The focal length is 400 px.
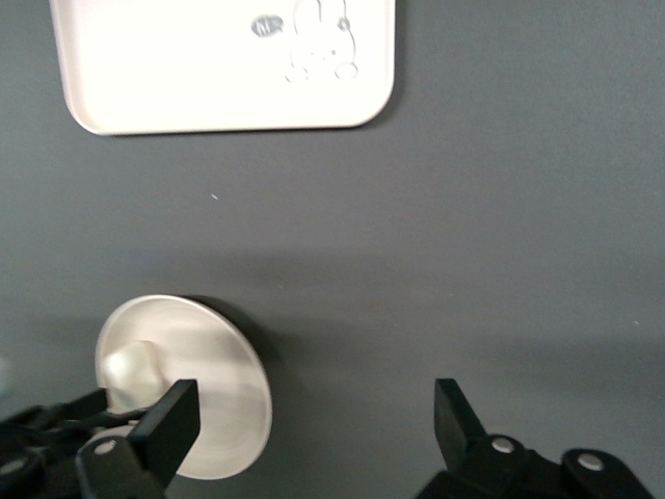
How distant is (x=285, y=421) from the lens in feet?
1.30

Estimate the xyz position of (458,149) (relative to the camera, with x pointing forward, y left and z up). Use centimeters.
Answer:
(30.1, -9.2, 7.6)

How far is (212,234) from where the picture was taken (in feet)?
1.23

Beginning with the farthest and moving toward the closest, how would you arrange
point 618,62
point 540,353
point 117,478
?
point 540,353, point 618,62, point 117,478

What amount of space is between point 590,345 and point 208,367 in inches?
13.38

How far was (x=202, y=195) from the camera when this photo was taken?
14.49 inches

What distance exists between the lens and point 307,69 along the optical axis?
316 mm

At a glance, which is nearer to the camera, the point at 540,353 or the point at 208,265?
the point at 540,353

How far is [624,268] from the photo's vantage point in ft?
0.94

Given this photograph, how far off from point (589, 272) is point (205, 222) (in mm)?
321

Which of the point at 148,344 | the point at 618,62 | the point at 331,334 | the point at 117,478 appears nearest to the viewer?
the point at 117,478

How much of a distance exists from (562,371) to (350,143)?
9.70 inches

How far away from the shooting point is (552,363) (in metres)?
0.32

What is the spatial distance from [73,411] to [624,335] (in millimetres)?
447

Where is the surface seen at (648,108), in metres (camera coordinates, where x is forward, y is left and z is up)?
(0.263, -0.207, 0.094)

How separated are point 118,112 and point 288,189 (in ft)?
0.59

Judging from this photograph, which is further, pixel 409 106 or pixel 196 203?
pixel 196 203

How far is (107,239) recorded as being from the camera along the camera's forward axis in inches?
16.09

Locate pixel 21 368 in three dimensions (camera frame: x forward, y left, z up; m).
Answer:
(0.487, 0.384, -0.144)

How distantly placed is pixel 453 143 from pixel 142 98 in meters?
0.28

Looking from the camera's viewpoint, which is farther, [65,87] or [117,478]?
[65,87]

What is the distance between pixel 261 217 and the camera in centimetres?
35.7

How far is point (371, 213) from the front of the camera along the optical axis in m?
0.33
